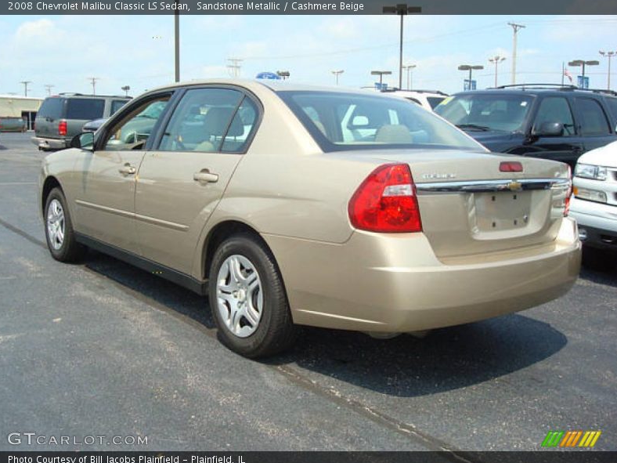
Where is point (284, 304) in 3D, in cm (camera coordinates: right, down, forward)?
(-13, 40, 338)

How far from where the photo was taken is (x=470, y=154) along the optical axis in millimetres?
3482

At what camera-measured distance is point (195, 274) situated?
398 centimetres

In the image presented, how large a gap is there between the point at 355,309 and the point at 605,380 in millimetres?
1576

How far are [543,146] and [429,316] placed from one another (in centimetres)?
529

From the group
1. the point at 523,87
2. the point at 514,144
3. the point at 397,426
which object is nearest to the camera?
the point at 397,426

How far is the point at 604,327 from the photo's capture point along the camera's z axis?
4.46 meters

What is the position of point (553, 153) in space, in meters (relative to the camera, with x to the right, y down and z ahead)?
(3.05, -0.96, 7.66)

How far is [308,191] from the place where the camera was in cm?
319

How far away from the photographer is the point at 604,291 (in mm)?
5511

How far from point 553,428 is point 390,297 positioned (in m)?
0.99

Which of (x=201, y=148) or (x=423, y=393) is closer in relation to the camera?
(x=423, y=393)

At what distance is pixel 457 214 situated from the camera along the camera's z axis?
3.11 m

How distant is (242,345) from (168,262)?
3.12 ft

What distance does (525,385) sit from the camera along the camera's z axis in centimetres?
339

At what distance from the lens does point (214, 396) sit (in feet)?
10.3

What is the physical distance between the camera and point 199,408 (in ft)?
9.86

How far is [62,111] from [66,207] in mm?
13433

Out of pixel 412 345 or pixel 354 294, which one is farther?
pixel 412 345

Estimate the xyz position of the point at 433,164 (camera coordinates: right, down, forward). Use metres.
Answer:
(0.63, -0.34, 3.09)

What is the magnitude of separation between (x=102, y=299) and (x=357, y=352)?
213 cm

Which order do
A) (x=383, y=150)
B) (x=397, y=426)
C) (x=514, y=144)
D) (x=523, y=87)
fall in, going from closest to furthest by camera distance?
1. (x=397, y=426)
2. (x=383, y=150)
3. (x=514, y=144)
4. (x=523, y=87)

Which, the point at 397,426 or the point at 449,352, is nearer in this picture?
the point at 397,426
